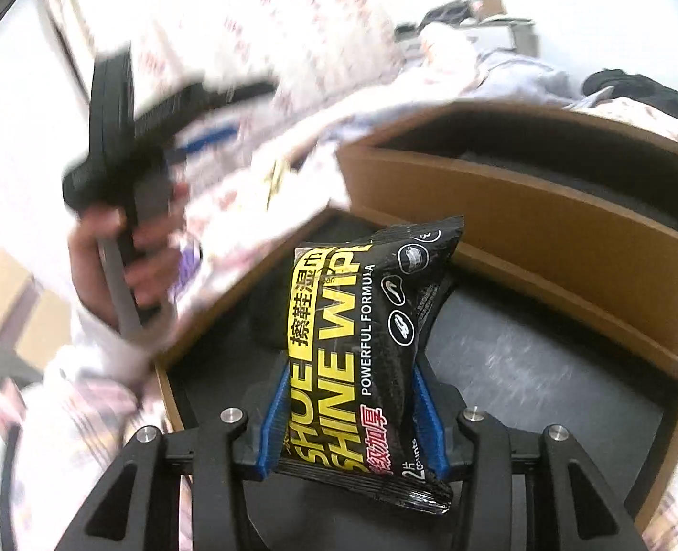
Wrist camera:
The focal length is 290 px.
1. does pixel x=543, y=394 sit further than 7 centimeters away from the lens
Yes
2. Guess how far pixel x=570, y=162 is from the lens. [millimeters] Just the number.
218
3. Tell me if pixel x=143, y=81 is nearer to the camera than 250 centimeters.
Yes
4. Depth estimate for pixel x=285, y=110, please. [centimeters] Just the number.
168.6
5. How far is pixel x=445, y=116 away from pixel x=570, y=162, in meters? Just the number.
0.168
